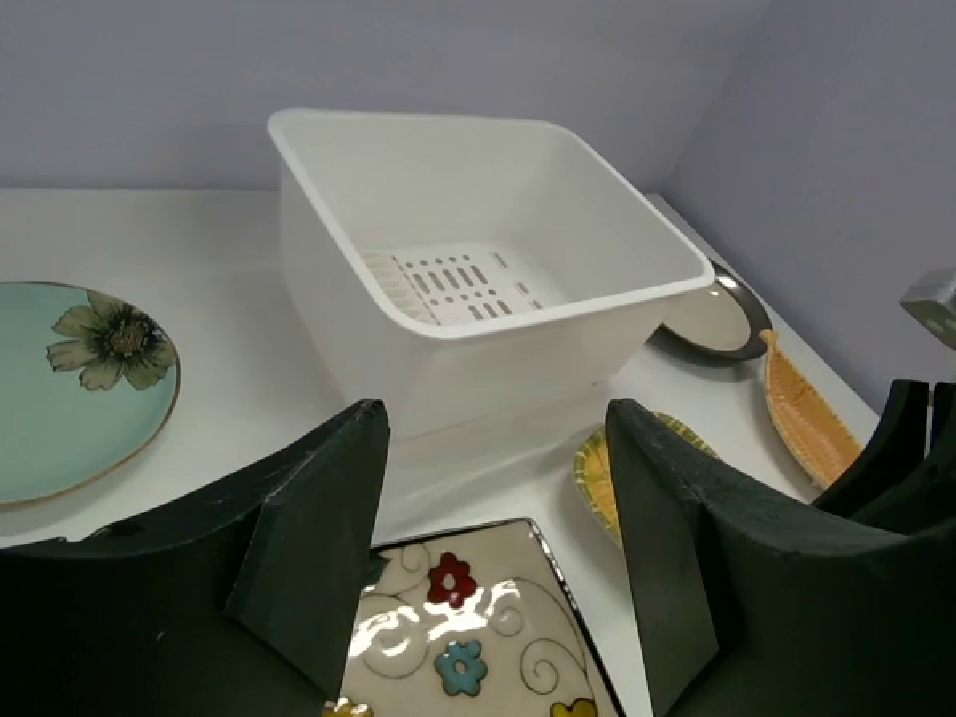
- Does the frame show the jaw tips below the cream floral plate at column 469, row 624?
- No.
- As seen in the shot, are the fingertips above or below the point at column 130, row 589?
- In the shot, the fingertips are above the point at column 130, row 589.
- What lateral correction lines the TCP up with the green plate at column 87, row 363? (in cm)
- Roughly 31.5 centimeters to the left for the green plate at column 87, row 363.
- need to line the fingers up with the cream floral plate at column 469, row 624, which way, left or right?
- Left, I think.
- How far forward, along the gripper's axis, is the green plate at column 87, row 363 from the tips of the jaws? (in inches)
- 7.8 inches ahead.
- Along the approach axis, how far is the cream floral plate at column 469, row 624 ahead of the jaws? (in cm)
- It's 3.9 centimeters.
